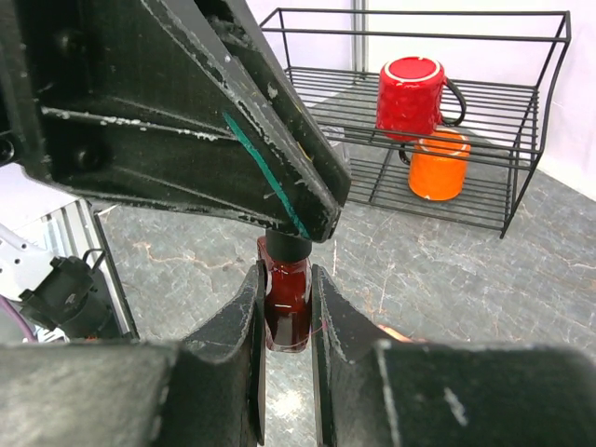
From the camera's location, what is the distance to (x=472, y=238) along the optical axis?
1.843ft

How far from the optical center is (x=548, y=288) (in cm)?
49.5

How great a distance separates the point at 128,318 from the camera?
557mm

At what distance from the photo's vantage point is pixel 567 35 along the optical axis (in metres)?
0.446

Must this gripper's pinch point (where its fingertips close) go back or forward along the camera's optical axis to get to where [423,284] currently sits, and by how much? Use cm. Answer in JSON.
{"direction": "forward", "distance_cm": 37.7}

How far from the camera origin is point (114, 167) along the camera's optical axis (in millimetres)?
104

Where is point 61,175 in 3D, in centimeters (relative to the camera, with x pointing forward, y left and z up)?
(9.9, 6.4, 1.3)

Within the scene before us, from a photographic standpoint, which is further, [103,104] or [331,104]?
[331,104]

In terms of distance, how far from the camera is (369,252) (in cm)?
57.2

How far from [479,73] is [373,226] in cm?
36.2

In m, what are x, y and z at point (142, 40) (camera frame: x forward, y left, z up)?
(0.083, 0.035, 0.042)

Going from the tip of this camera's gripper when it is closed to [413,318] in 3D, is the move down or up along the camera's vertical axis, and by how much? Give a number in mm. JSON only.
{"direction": "down", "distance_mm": 107}

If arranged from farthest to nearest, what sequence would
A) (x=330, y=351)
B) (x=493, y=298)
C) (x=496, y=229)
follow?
(x=496, y=229)
(x=493, y=298)
(x=330, y=351)

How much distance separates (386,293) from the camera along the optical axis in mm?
524

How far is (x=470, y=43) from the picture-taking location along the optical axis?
0.655 meters

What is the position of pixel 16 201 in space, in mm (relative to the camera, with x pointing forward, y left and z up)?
(691, 538, 43)

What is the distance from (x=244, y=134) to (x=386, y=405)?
72mm

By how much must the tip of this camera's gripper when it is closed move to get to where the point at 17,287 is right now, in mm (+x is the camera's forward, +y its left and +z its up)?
(265, 319, -52)

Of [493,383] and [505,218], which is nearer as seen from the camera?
[493,383]

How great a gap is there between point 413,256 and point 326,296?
0.477 metres

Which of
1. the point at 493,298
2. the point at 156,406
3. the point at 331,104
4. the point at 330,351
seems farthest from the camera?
the point at 331,104

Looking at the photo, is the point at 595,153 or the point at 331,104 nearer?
the point at 595,153

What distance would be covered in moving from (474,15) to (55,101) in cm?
69.4

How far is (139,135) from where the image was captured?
9.7 centimetres

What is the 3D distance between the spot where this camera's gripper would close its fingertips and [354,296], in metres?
0.399

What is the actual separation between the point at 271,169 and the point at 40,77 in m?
0.058

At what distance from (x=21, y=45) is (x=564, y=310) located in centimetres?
59.1
